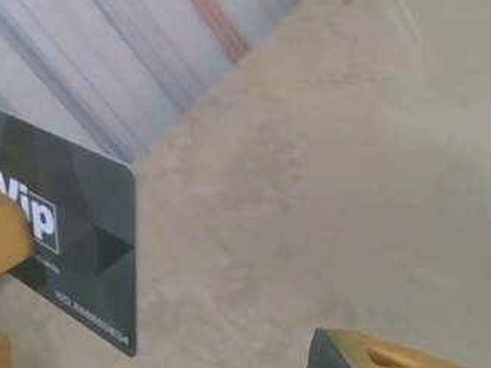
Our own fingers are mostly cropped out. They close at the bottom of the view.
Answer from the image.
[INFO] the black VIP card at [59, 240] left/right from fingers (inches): left by 1.1
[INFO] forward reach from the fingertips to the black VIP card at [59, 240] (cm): 5.7
